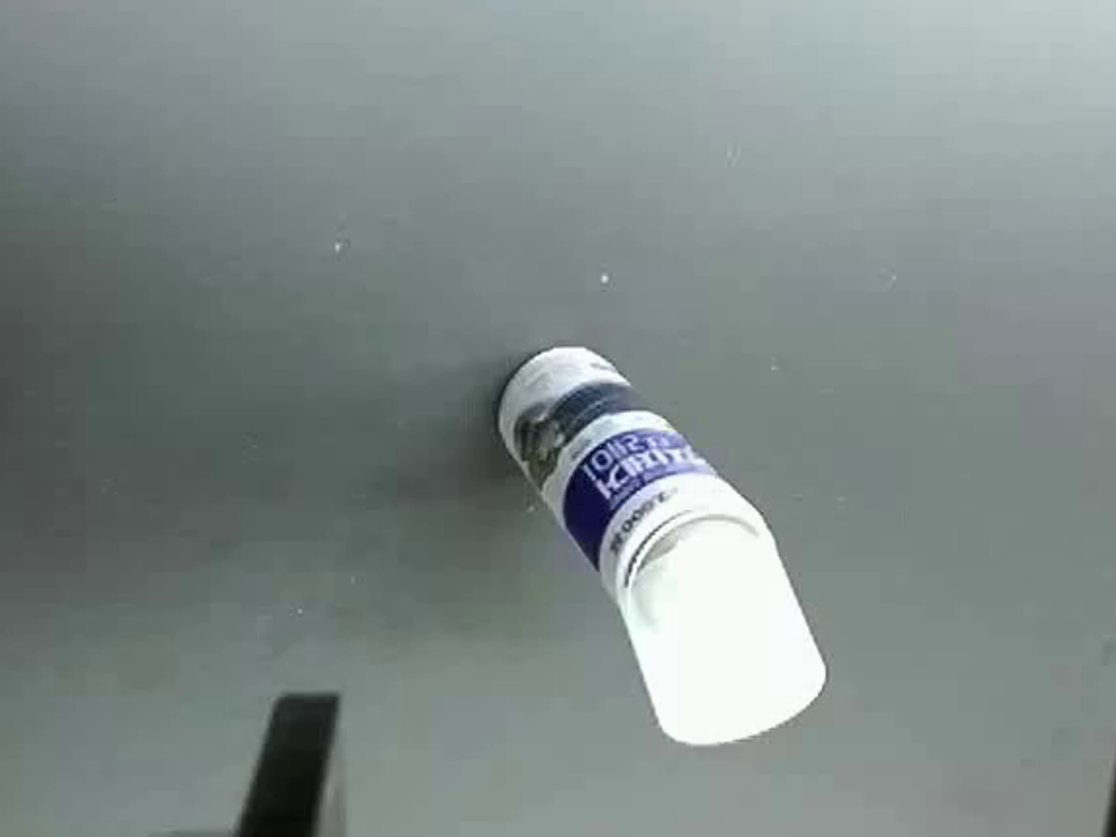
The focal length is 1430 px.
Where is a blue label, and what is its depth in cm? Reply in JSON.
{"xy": [637, 458], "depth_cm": 54.5}
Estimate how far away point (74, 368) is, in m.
0.59
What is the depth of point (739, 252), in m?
0.65
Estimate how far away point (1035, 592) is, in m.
0.81
